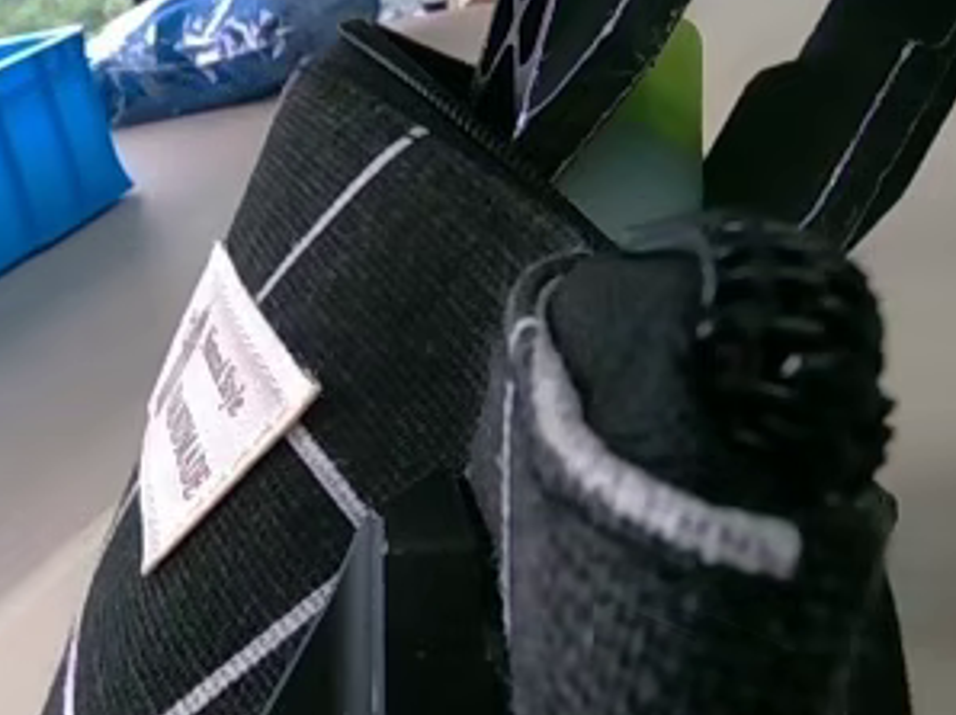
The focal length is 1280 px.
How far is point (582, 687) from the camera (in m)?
0.062
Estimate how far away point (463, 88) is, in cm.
14.1
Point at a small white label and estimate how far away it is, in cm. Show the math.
Position in the image: (222, 402)
Endpoints: (158, 562), (265, 322)
Span in the image = √((265 − 158)² + (562 − 322)²) = 263 px
Real span ≈ 2.8 cm
Distance from the camera = focal length × real span ÷ span in the image = 1280 × 2.8 ÷ 263 = 13.6 cm
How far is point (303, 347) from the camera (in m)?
0.130
